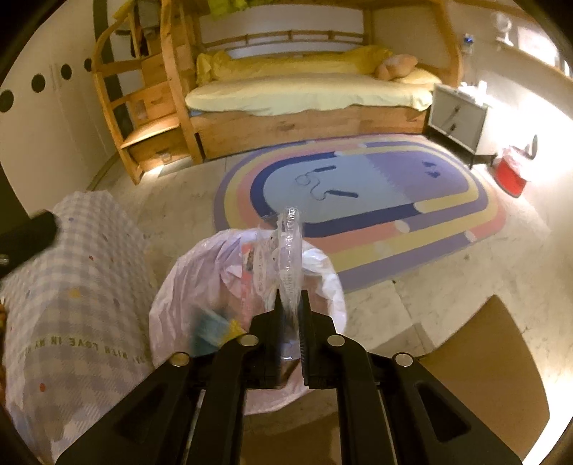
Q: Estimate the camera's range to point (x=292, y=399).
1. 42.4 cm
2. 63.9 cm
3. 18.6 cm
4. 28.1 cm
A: 3
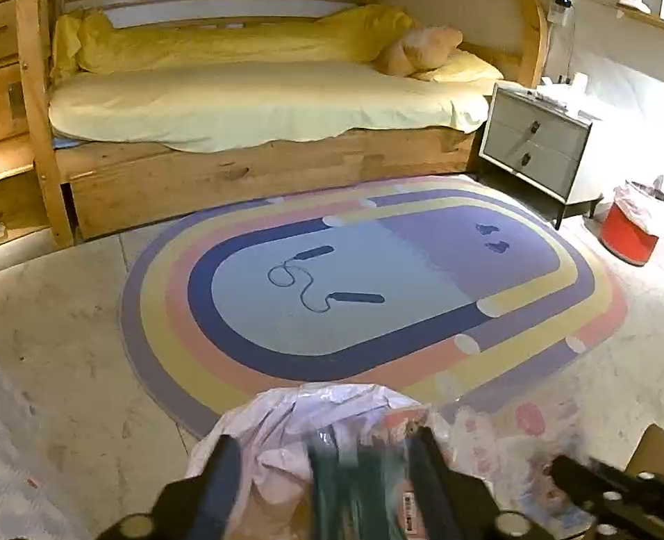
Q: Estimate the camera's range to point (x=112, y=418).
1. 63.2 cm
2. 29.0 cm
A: 1
